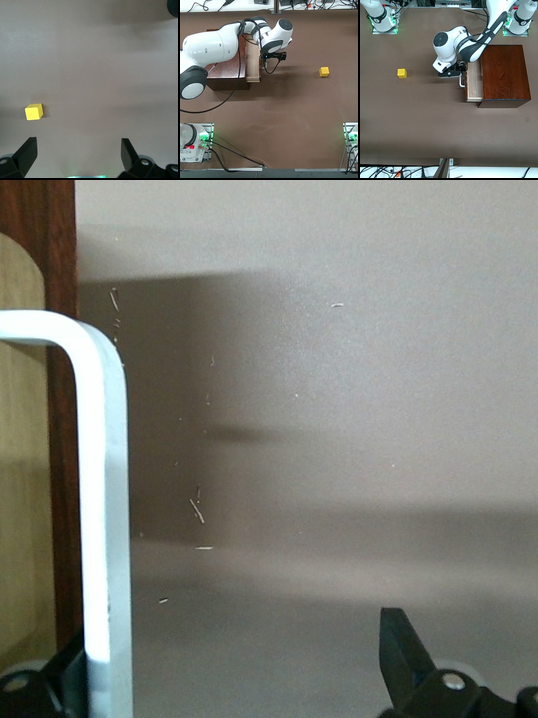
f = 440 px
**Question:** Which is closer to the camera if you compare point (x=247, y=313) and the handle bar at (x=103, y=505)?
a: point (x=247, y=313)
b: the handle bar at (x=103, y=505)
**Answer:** b: the handle bar at (x=103, y=505)

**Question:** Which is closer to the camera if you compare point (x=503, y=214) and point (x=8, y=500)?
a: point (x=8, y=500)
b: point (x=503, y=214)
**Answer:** a: point (x=8, y=500)

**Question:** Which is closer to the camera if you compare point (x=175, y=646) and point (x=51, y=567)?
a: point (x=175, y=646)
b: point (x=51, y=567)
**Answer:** b: point (x=51, y=567)

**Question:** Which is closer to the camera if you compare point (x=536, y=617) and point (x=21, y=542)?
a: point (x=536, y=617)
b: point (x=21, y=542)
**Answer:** b: point (x=21, y=542)

